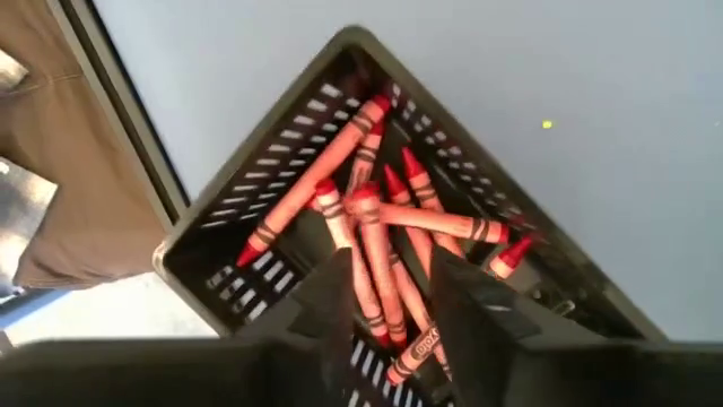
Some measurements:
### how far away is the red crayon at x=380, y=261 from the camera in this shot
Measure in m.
0.158 m.

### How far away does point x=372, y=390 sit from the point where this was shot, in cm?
15.3 cm.

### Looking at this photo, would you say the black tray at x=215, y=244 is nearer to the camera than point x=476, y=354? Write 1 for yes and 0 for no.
0

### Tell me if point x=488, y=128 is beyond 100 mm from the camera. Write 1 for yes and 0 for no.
1

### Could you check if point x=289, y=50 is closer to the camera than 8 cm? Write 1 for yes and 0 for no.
0

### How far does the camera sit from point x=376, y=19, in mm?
153 mm.

